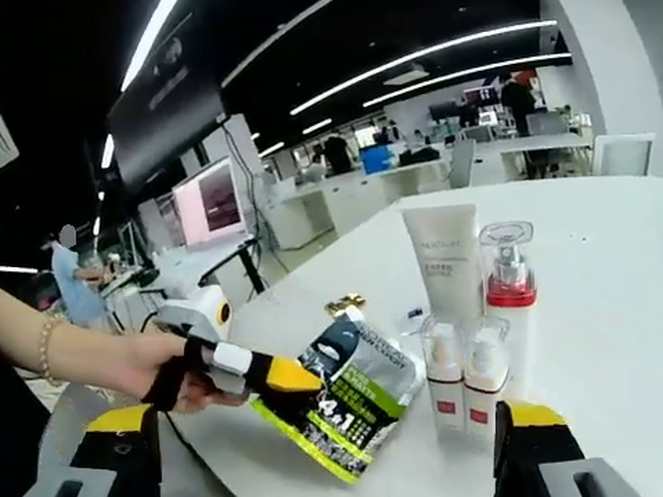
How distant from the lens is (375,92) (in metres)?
5.289

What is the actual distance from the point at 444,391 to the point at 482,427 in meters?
0.044

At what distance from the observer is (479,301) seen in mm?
194

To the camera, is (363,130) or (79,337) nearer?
(79,337)

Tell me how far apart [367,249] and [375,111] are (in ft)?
17.922

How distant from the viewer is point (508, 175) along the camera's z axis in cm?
214.1

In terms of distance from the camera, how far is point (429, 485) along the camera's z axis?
166 mm

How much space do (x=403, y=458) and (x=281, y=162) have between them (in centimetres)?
537.3

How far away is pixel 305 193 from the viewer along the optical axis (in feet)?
11.760

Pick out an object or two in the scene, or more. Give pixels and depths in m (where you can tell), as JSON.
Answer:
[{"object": "round white table", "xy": [634, 320]}, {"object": "red collar", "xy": [508, 285], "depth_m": 0.171}, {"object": "white tube", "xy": [443, 262], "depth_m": 0.204}, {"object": "pouch", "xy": [355, 392], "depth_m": 0.247}]

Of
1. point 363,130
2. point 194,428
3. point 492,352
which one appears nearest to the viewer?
point 492,352

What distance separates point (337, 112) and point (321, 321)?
5.528 metres

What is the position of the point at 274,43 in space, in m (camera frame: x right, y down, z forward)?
(-0.672, -2.572, 2.949)

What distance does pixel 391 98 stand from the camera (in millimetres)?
5295

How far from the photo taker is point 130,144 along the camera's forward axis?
2.553 ft

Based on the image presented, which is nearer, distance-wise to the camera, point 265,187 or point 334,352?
point 334,352

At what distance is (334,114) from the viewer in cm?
526.0

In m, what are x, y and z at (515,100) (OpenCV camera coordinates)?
(2.561, -2.157, 3.143)
